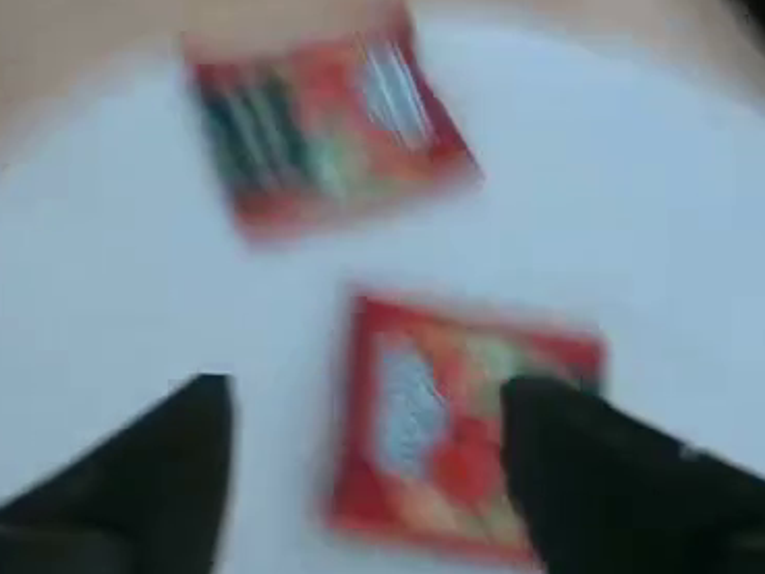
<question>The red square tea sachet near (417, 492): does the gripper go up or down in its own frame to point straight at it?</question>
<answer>Down.</answer>
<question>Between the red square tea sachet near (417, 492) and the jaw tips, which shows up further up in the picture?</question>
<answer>The jaw tips.</answer>
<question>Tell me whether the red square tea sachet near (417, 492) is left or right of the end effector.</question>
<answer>Right.</answer>
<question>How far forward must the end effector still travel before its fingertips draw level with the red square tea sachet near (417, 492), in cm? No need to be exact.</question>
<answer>4 centimetres.</answer>
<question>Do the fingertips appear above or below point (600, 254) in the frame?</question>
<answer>Below.</answer>
